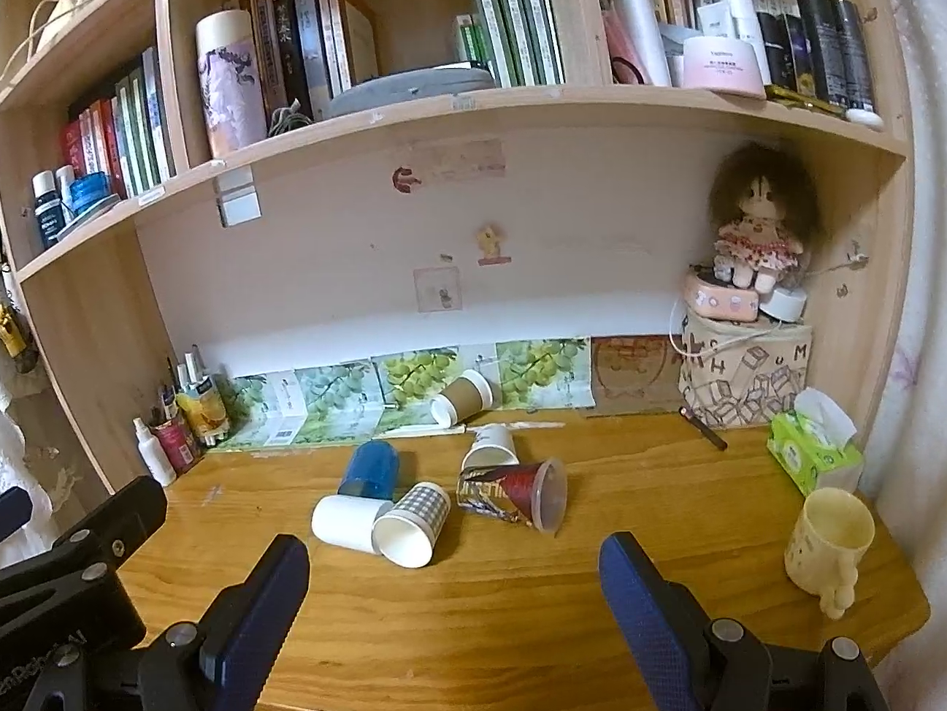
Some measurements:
[request] Suppose the left side of the image were blacked out. Would the cream mug be hidden?
[reply] no
[request] Which piece, left or right, would the blue cup seen at (374, 468) land in if the picture were sliced top to bottom at a point between the blue cup seen at (374, 468) and the cream mug?
[reply] left
[request] Someone ordered these by distance from the lens, farthest first: the blue cup seen at (374, 468), then the cream mug. Is that wrong or correct?
[reply] correct
[request] If both were the same real size, which would look smaller in the photo: the blue cup seen at (374, 468) or the cream mug?
[reply] the blue cup
